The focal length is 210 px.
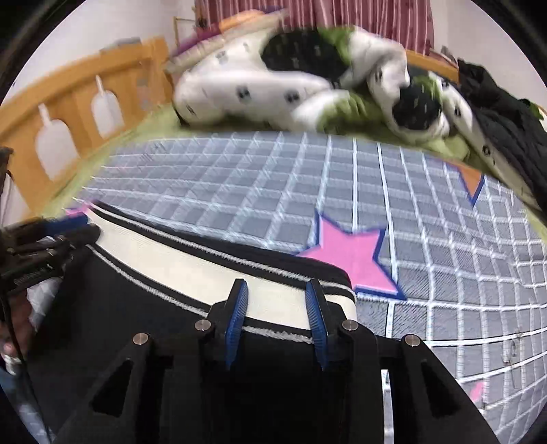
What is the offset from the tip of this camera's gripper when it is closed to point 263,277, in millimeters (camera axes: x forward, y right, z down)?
(0, -10, -9)

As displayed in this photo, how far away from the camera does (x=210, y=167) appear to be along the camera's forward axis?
31.3 centimetres

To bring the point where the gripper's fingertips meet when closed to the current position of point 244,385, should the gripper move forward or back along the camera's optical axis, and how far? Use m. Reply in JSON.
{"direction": "back", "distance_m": 0.048}

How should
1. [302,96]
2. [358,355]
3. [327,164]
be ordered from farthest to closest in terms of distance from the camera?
[302,96] > [327,164] > [358,355]

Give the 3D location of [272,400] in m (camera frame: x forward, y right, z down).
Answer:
(0.076, -0.002, 0.079)

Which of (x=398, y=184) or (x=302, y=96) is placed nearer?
(x=398, y=184)

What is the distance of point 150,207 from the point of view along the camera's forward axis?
26.3 cm

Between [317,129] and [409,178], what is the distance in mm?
182

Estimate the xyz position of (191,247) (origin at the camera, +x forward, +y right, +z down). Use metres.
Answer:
(0.147, -0.063, 0.011)

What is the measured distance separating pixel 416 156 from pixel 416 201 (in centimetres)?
12.0

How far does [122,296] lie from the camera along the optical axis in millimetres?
121

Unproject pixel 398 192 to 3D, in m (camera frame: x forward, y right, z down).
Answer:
(0.244, 0.160, -0.053)

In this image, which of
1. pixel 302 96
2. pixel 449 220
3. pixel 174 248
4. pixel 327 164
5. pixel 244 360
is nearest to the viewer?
pixel 244 360

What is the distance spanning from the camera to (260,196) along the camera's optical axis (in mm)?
257

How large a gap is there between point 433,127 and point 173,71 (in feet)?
2.08

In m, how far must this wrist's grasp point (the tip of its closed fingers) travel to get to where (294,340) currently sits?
0.04

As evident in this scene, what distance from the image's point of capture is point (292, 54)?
0.29 m

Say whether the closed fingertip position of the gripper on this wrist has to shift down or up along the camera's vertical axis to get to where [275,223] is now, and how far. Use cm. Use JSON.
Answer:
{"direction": "up", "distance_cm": 4.6}

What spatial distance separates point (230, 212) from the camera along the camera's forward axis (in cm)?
24.2

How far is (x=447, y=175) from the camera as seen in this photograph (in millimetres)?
255

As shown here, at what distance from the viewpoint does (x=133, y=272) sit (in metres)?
0.13

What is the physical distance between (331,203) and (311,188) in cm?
3.5

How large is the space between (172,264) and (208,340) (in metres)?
0.09

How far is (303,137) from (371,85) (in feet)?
0.60

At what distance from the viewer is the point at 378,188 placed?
0.25 meters

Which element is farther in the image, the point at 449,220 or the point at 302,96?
the point at 302,96
